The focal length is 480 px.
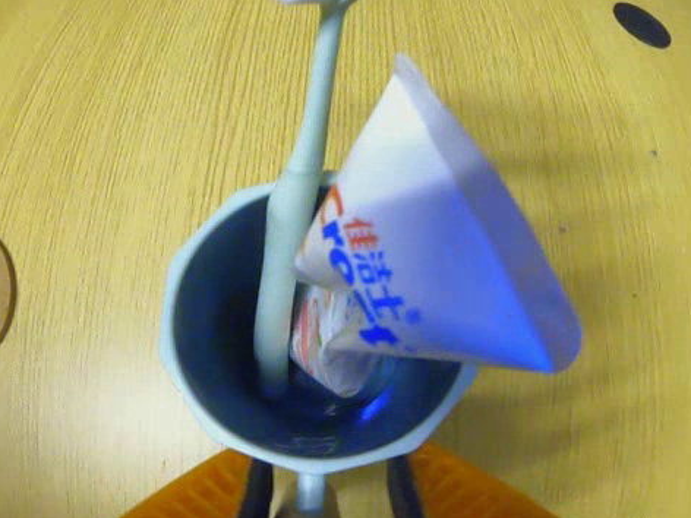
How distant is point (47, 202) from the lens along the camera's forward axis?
0.678 ft

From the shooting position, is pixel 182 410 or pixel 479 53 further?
pixel 479 53

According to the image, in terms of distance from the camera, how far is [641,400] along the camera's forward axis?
0.197 m

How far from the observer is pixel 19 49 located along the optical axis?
9.10 inches

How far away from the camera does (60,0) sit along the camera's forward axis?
24.4 centimetres

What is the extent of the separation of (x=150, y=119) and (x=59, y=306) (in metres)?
0.118

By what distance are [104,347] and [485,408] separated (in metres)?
0.174

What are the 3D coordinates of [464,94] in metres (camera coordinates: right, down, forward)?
(0.066, -0.101, 0.236)

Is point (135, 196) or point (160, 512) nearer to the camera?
point (160, 512)

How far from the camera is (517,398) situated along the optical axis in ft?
0.642

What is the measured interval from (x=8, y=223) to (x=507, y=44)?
0.310 metres

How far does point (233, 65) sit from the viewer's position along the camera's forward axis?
0.764 feet

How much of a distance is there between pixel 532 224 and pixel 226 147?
0.512 feet

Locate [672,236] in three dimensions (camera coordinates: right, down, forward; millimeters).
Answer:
(187, -13, 221)

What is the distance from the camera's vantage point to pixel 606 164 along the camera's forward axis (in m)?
0.230

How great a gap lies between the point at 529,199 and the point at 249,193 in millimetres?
159

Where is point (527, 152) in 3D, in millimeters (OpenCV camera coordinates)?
(96, -62, 228)

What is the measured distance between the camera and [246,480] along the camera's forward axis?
4.50 inches

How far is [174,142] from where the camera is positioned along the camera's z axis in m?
0.219

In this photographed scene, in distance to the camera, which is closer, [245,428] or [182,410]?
[245,428]

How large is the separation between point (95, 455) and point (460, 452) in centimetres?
16.6

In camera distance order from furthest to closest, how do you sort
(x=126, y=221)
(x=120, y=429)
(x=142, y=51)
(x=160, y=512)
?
(x=142, y=51) → (x=126, y=221) → (x=120, y=429) → (x=160, y=512)

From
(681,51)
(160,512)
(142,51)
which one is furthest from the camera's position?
(681,51)
